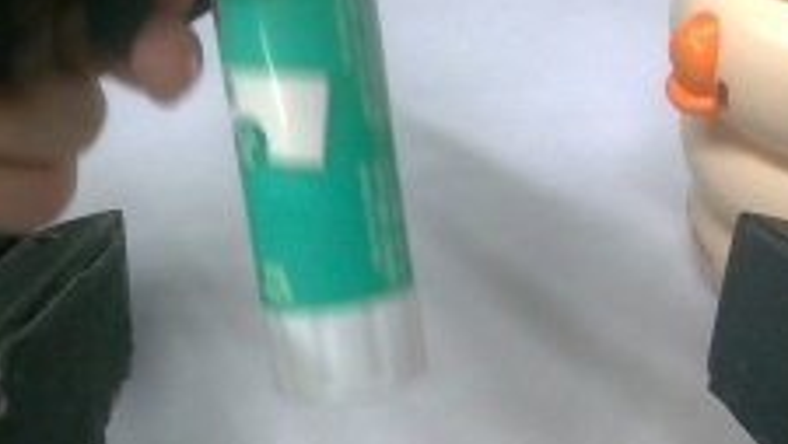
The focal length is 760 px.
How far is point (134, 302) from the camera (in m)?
0.317
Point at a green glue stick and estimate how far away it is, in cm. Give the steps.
Location: (299, 1)
Opposite edges: (232, 110), (385, 89)
Size in pixels = √((385 - 232)² + (110 - 89)²) = 154 px
True size ≈ 2.3 cm
Distance = focal length · true size / size in pixels = 760 · 2.3 / 154 = 11.4 cm
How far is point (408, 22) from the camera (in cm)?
40.6
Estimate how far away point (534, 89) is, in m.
0.324
